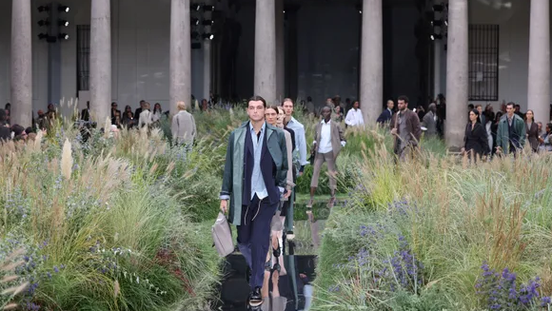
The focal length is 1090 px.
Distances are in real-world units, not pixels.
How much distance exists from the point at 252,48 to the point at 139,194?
34.0 m

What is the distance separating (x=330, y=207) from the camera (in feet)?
55.7

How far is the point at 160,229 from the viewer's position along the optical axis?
952 centimetres

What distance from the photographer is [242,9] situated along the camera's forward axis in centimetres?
4306

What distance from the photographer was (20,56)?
26.9 meters

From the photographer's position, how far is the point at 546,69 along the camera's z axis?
26.6 meters

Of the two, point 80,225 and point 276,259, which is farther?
point 276,259

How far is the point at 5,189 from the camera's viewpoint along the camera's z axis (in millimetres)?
9039

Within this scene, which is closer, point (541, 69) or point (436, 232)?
point (436, 232)

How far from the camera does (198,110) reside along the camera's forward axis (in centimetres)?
2512

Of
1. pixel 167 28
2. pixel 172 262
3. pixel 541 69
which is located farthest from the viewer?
pixel 167 28

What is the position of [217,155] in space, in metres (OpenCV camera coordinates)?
(-0.98, 0.00, 18.16)

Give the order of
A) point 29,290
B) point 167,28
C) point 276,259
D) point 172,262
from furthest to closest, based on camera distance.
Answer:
1. point 167,28
2. point 276,259
3. point 172,262
4. point 29,290

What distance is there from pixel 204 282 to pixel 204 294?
33cm

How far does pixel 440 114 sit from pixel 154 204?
2264 cm

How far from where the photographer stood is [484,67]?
120ft

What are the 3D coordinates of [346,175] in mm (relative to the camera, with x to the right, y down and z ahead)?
(1238, 349, 18969)

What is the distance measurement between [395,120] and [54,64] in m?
21.4

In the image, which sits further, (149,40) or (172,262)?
(149,40)

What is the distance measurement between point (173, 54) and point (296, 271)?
18191 millimetres

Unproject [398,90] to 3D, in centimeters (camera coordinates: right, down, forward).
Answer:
(490, -259, 4353)

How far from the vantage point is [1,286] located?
6.91 meters

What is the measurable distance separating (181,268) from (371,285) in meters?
2.45
